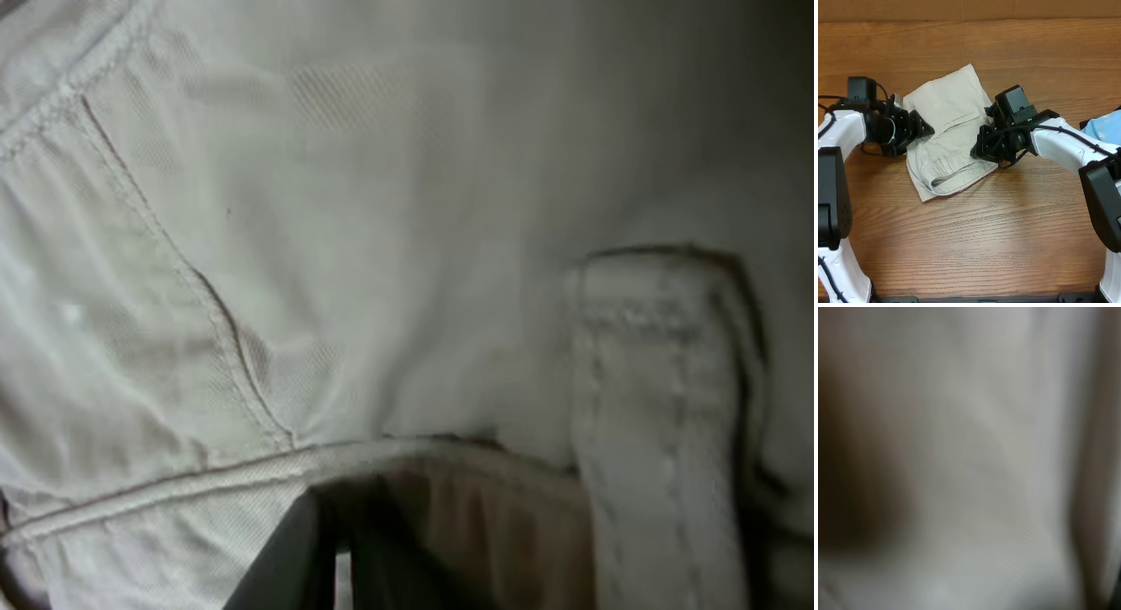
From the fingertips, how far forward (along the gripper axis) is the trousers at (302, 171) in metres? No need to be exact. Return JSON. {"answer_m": 0.02}
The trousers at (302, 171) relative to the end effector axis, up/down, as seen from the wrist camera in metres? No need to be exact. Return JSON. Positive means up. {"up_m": 0.04}
